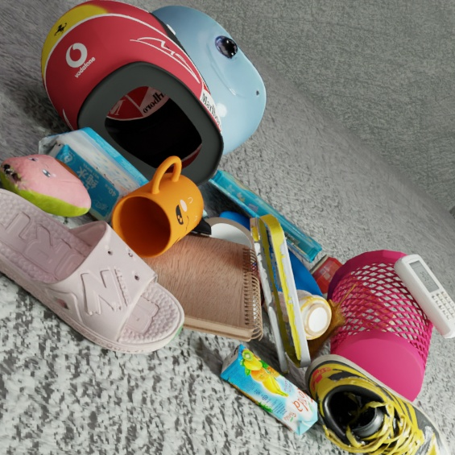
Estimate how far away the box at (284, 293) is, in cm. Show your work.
Edge pixels: (265, 214), (296, 367)
Actual size ≈ 19.9 cm
Size in the image = √((296 − 265)² + (367 − 214)²) = 156 px
Focal length ≈ 740 px
Distance = focal length × actual size ÷ size in the image = 740 × 19.9 ÷ 156 = 94.4 cm
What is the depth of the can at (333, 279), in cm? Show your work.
Edge pixels: (398, 251), (329, 329)
Actual size ≈ 18.4 cm
Size in the image = √((398 − 329)² + (329 − 251)²) = 104 px
Distance = focal length × actual size ÷ size in the image = 740 × 18.4 ÷ 104 = 130.9 cm
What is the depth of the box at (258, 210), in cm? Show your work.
Edge pixels: (212, 177), (316, 258)
Actual size ≈ 22.6 cm
Size in the image = √((316 − 212)² + (258 − 177)²) = 132 px
Distance = focal length × actual size ÷ size in the image = 740 × 22.6 ÷ 132 = 126.7 cm
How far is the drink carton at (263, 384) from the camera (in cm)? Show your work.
Edge pixels: (231, 360), (314, 424)
Actual size ≈ 12.2 cm
Size in the image = √((314 − 231)² + (424 − 360)²) = 105 px
Distance = focal length × actual size ÷ size in the image = 740 × 12.2 ÷ 105 = 86.0 cm
